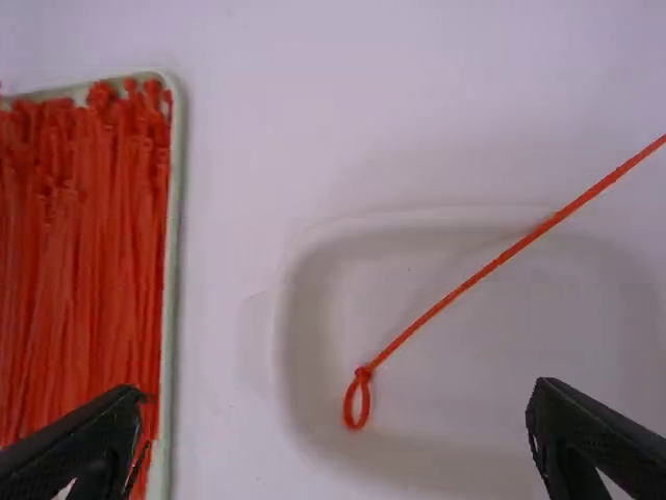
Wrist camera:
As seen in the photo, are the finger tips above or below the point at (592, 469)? The finger tips appear above the point at (592, 469) in the photo.
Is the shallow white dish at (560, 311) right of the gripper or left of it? Right for the shallow white dish at (560, 311).
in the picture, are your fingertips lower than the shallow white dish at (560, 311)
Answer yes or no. Yes.
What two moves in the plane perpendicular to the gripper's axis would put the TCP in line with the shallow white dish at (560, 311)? It's 4.6 inches to the right and 1.8 inches down in the gripper's frame.
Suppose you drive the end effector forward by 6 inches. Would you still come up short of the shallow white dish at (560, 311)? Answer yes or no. no
